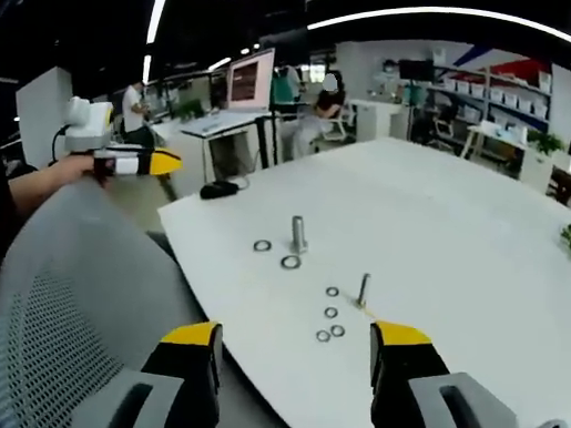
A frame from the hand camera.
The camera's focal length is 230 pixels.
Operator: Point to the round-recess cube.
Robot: No round-recess cube visible.
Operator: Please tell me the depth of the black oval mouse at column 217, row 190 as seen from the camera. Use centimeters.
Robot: Around 62.6 cm.
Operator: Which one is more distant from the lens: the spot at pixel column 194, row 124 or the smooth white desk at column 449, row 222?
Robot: The spot at pixel column 194, row 124.
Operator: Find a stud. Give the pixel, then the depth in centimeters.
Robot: column 298, row 232, 39.3 cm
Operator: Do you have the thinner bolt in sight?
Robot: Yes.
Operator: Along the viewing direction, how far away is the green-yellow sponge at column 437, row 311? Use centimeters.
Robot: Not found.
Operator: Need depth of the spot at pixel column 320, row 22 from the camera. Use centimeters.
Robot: Around 401.0 cm.
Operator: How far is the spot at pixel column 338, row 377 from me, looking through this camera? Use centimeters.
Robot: Around 21.3 cm.
